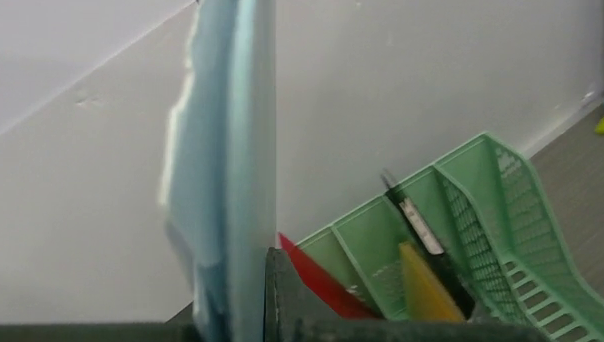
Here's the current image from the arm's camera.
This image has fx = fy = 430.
- measured depth of the surface at (569, 54): 87.8 centimetres
- measured depth of the surface at (326, 276): 61.9 centimetres
- measured depth of the surface at (436, 244): 45.5 centimetres
- measured depth of the surface at (174, 309): 71.1 centimetres
- measured depth of the surface at (120, 229): 61.5 centimetres
- measured depth of the surface at (569, 159): 86.2 centimetres
- the surface at (366, 196) distance from lens: 79.9 centimetres
